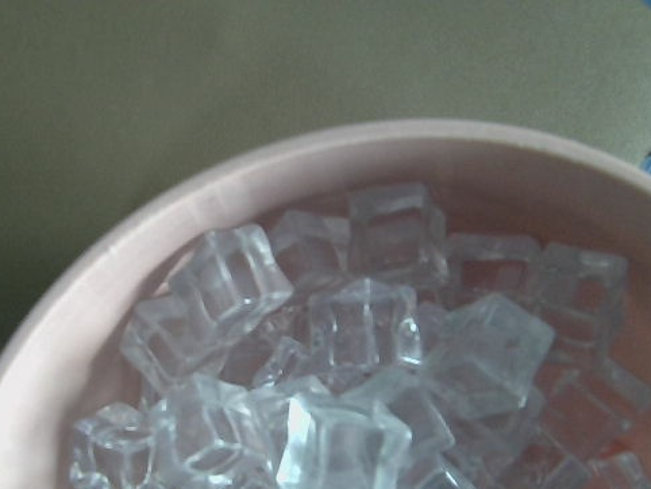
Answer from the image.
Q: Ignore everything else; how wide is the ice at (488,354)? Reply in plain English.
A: I'd say 2.4 centimeters.
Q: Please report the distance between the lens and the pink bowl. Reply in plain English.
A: About 13.7 centimeters.
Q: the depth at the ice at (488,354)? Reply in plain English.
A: Roughly 15.5 centimeters.
